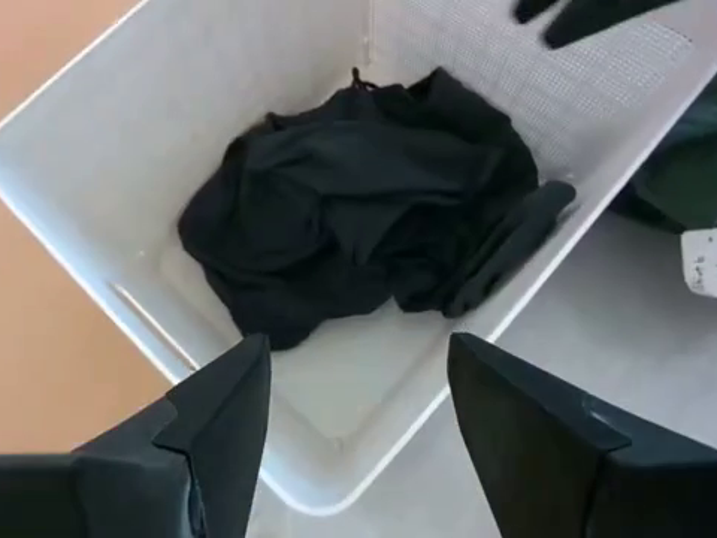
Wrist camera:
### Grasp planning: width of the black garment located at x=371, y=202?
29.4 centimeters

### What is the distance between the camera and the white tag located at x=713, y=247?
Roughly 34.8 centimeters from the viewpoint.

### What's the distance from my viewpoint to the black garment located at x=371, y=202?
It's 39.8 centimeters away.

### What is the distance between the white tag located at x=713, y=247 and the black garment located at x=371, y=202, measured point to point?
Around 25.2 centimeters.

